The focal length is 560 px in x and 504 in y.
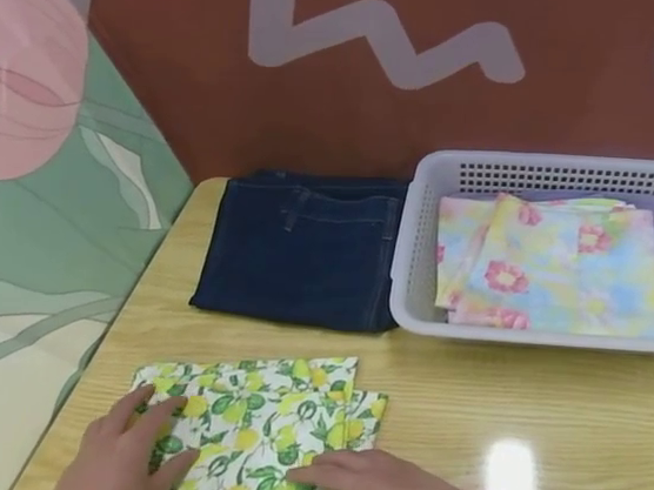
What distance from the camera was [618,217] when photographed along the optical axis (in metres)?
0.583

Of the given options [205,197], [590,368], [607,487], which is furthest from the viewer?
[205,197]

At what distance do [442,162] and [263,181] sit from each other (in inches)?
10.36

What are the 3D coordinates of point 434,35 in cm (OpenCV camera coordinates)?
(9.9, -22.3, 50.9)

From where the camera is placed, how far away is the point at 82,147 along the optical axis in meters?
0.636

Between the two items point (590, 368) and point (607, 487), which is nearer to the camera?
point (607, 487)

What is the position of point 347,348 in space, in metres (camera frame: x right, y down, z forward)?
(0.025, 0.125, 0.638)

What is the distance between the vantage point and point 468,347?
616 mm

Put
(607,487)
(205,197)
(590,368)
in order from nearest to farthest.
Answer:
(607,487) → (590,368) → (205,197)

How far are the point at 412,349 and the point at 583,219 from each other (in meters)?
0.257

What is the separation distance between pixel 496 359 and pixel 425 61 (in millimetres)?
362

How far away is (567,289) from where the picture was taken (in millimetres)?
558

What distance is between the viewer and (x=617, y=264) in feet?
1.836

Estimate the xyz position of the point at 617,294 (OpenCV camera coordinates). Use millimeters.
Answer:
(300, 61, 541)

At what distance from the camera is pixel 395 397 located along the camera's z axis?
59.6 cm

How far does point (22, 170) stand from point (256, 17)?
0.260 meters

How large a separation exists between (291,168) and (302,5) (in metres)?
0.300

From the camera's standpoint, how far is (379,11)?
0.509 m

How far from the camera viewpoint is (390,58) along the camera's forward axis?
55.3 cm

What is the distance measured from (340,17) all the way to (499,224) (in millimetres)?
302

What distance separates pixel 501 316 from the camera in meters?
0.537
